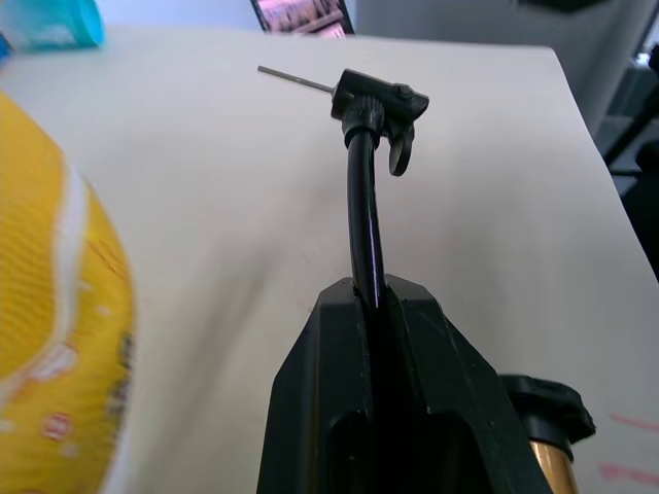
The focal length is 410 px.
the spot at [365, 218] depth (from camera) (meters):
0.094
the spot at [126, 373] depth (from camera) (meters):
0.104
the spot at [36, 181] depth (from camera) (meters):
0.110
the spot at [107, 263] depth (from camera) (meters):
0.111
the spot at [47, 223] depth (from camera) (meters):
0.106
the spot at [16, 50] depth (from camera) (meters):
0.462
